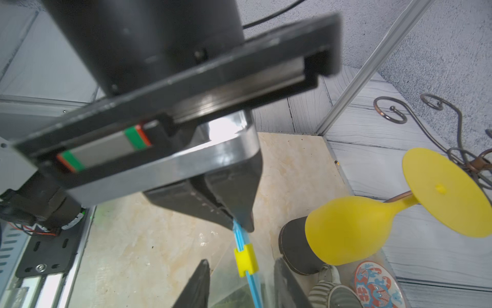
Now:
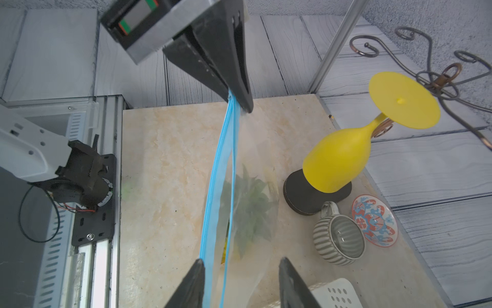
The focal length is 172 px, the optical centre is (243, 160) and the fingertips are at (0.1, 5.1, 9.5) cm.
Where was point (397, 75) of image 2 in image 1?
[435, 154]
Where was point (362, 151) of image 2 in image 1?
[383, 230]
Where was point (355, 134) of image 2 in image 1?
[378, 212]
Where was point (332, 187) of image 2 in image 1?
[338, 260]
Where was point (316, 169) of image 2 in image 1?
[323, 237]
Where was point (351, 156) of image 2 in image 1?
[369, 232]
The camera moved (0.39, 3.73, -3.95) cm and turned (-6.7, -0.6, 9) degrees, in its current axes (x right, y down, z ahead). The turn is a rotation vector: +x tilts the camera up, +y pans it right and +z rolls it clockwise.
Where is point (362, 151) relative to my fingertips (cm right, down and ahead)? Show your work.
Same point in image 1: (383, 230)
Lens distortion: small, but non-square pixels can throw off triangulation
Estimated depth ≈ 23.9 cm
Right of the camera = (x − centre x) × depth / focal length = (362 − 243) × 23.9 / 172 = 16.5 cm
Down from the camera = (y − centre y) × depth / focal length = (151 − 160) × 23.9 / 172 = -1.3 cm
Offset = (right, down, depth) − fingertips = (16.5, -1.3, 23.9) − (0.1, 5.1, 9.5) = (16.4, -6.4, 14.4) cm
Between the fingers? no
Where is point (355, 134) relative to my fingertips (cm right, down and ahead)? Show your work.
Same point in image 1: (378, 212)
Lens distortion: small, but non-square pixels can throw off triangulation
Estimated depth ≈ 23.4 cm
Right of the camera ≈ 15.3 cm
Down from the camera ≈ -3.4 cm
Offset = (right, down, depth) − fingertips = (15.3, -3.4, 23.4) − (0.1, 5.1, 9.5) = (15.2, -8.5, 13.9) cm
Between the fingers? no
